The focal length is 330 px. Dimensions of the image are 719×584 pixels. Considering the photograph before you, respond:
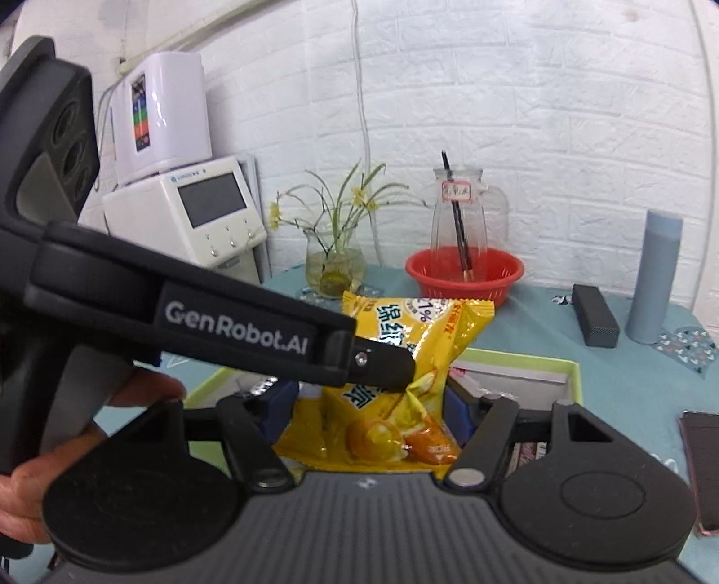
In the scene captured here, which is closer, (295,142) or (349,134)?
(349,134)

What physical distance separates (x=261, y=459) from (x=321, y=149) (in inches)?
26.84

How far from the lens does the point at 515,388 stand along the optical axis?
0.836ft

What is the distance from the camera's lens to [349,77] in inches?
21.64

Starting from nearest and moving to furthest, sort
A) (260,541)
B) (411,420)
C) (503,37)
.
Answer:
1. (260,541)
2. (411,420)
3. (503,37)

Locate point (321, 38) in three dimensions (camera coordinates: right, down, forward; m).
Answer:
(-0.102, -0.534, 0.530)

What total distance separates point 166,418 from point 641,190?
0.65 meters

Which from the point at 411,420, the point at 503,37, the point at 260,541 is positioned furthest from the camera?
the point at 503,37

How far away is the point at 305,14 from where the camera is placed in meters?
0.51

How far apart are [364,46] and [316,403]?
650mm

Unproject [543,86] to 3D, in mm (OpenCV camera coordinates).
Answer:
(285, -349, 416)

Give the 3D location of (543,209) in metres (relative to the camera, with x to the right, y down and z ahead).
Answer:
(0.298, -0.154, 0.510)

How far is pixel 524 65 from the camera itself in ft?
1.36

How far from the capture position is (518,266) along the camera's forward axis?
1.612 feet

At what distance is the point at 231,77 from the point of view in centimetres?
65.1

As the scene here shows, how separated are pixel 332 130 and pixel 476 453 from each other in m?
0.67

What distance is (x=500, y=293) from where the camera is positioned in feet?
1.52

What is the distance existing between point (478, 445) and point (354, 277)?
0.52 metres

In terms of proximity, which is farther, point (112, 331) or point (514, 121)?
point (514, 121)

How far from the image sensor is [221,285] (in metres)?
0.07

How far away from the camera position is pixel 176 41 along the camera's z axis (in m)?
0.60

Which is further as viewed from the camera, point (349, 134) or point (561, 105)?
point (349, 134)

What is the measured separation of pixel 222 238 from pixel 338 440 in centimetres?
65.1
